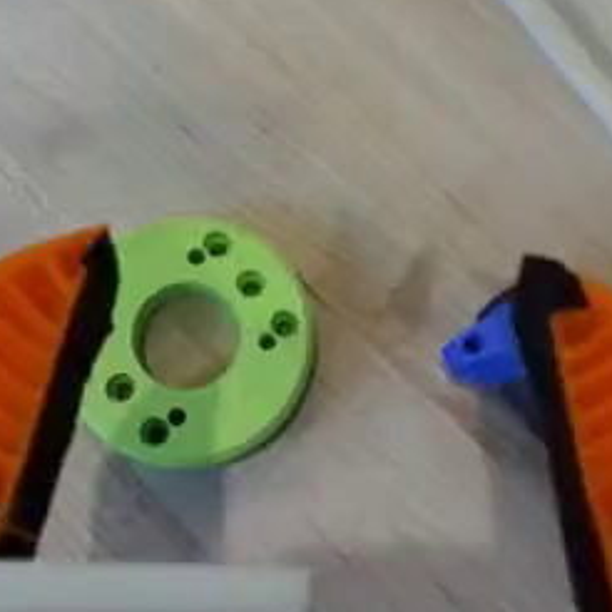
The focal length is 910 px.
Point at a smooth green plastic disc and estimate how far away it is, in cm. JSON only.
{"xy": [177, 429], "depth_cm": 30.6}
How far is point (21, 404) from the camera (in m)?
0.165
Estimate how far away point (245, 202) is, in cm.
35.4
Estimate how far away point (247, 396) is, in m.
0.310
